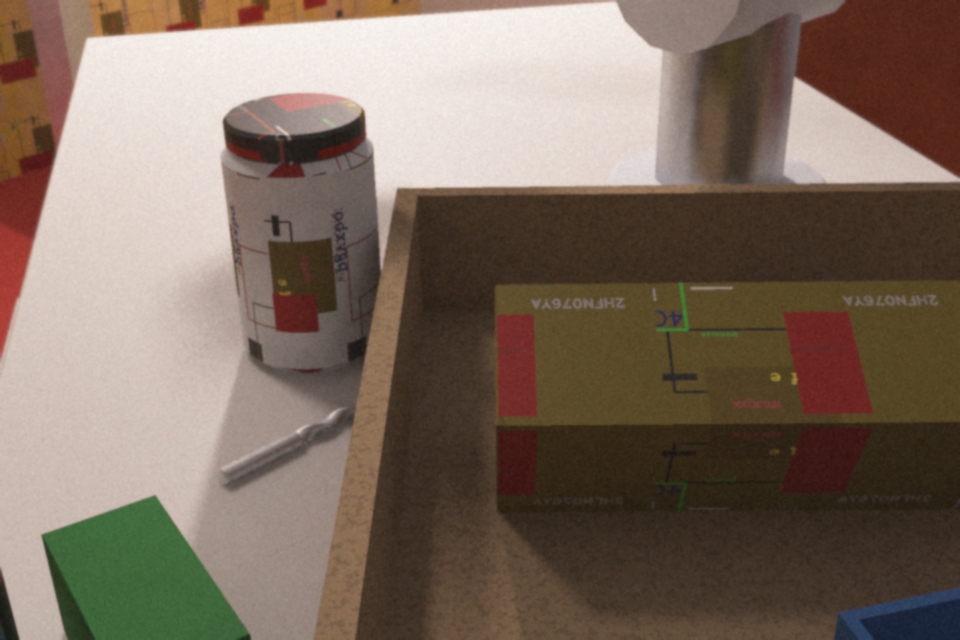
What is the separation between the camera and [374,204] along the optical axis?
607 millimetres

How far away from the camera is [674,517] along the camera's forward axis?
506 millimetres

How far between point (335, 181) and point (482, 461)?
154mm

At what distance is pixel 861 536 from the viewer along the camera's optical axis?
0.493m

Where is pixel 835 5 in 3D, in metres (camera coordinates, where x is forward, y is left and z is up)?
(0.722, -0.219, 0.193)

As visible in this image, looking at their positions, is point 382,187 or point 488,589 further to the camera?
point 382,187

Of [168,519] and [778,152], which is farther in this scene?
[778,152]

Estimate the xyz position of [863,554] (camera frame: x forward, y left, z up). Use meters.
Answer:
(0.483, -0.158, -0.096)

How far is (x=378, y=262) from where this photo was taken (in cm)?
62.4

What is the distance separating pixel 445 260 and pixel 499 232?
3.5cm

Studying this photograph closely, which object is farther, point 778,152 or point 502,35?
point 502,35

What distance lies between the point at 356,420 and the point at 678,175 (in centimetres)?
36.7

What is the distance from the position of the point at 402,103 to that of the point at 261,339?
0.464m

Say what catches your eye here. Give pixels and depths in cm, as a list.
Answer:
- jar (302, 228): 57.9 cm

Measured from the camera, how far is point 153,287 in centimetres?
71.7

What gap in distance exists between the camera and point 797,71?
5.730ft

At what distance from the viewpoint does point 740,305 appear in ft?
1.611

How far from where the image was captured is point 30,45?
306.5 cm
